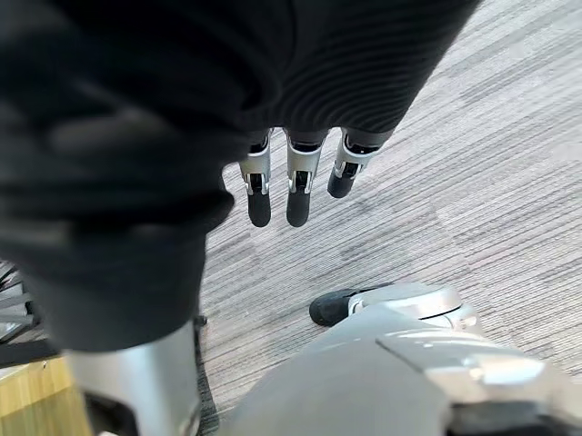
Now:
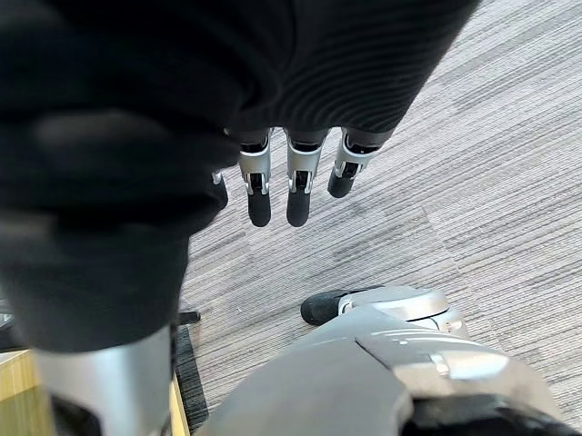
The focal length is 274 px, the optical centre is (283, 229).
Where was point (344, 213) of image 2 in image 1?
[350, 211]
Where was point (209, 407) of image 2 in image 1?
[219, 412]
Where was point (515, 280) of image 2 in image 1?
[526, 274]
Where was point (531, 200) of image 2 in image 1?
[541, 193]
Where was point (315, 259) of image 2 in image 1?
[322, 258]
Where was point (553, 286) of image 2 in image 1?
[565, 280]
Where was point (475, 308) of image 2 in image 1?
[486, 304]
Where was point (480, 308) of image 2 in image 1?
[492, 304]
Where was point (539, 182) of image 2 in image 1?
[549, 174]
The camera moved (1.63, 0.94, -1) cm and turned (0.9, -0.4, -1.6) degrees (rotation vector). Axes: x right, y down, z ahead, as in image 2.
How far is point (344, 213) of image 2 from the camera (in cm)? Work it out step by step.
In image 1: (350, 211)
Lens distortion: small
Without the rotation = (350, 211) rotated by (-0.9, 0.4, 1.6) degrees = (352, 217)
Disparity in x = 352 - 344 = 8 px, too small to triangulate
Depth: about 57.9 cm
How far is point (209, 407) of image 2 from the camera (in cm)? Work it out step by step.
In image 1: (219, 412)
Lens distortion: small
Without the rotation = (219, 412) rotated by (-0.9, 0.4, 1.6) degrees = (215, 416)
Disparity in y = 416 - 407 = 9 px, too small to triangulate
Depth: about 60.9 cm
